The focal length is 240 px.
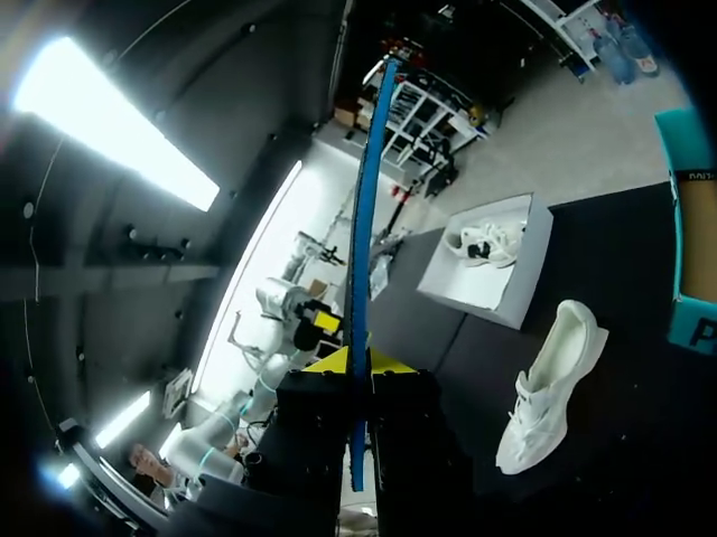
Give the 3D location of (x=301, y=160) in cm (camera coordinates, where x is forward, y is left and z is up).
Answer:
(465.5, 125.9, 222.1)

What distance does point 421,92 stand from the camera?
2536 millimetres

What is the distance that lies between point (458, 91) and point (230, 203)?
4569mm

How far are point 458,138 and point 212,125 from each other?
3883 mm

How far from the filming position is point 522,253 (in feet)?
1.31

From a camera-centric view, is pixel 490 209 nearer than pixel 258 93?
Yes

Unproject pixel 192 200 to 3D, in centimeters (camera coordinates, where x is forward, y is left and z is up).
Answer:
(171.0, 153.2, 57.5)

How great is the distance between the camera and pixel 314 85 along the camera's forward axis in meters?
3.49

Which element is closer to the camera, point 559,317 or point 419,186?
point 559,317

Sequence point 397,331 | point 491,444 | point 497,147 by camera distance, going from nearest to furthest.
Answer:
point 491,444 → point 397,331 → point 497,147

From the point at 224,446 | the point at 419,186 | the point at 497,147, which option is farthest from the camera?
the point at 419,186

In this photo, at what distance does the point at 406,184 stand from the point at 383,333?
4.37m

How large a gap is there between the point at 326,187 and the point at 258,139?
1777 mm

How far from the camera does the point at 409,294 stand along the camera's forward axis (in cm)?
102.4

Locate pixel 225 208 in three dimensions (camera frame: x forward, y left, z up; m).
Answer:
(4.187, 2.741, 1.125)

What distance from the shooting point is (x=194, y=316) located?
169.89 inches

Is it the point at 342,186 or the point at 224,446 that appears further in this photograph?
the point at 342,186

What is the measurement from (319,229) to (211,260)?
2480 mm

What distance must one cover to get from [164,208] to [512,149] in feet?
14.53

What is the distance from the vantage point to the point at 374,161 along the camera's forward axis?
0.10 metres

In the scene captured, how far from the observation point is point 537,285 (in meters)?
0.41

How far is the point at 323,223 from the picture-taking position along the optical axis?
4753mm

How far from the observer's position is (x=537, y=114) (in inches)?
66.47
